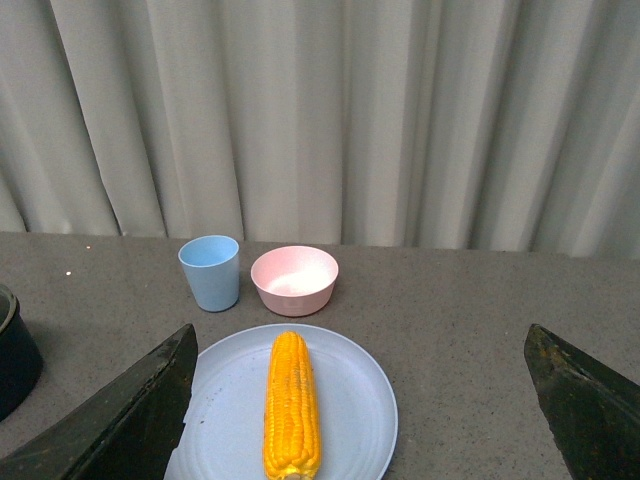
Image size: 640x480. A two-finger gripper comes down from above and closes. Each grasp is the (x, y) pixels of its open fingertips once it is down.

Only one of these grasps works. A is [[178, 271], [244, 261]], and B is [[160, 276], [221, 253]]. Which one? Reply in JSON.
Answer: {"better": "A", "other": "finger_hits_object"}

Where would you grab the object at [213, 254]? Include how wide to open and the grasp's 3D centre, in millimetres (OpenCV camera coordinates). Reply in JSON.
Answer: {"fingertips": [[177, 274], [244, 262]], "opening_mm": 90, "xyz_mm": [-148, 32, 542]}

